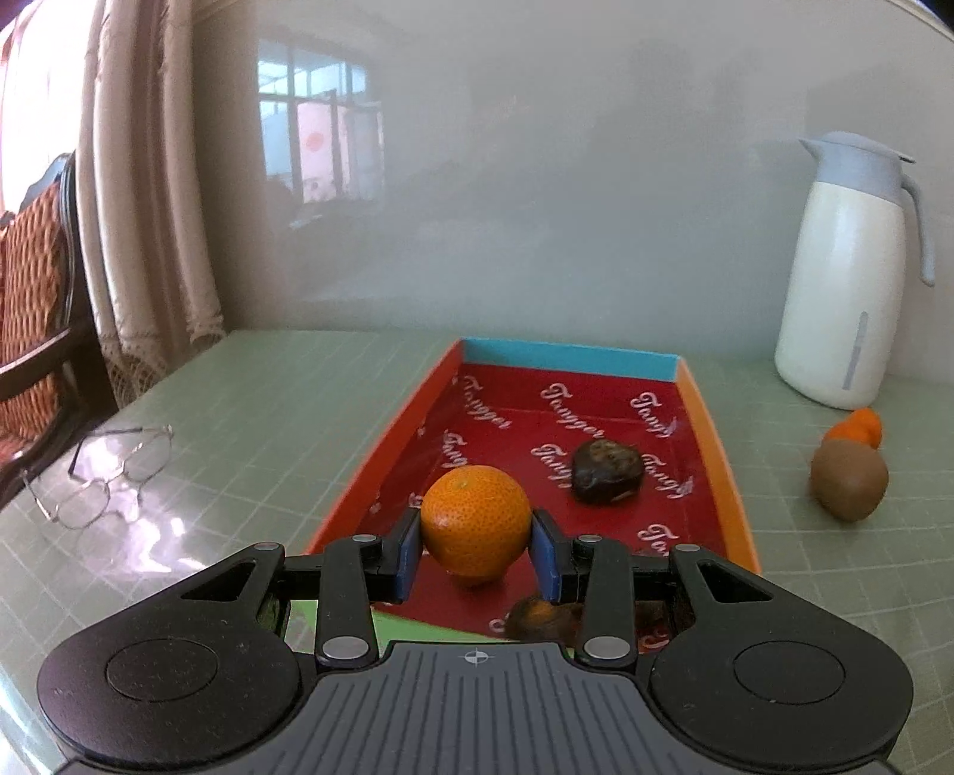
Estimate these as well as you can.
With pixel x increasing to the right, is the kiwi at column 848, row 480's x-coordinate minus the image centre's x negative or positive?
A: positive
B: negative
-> A
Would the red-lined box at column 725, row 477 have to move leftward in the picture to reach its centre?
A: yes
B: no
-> A
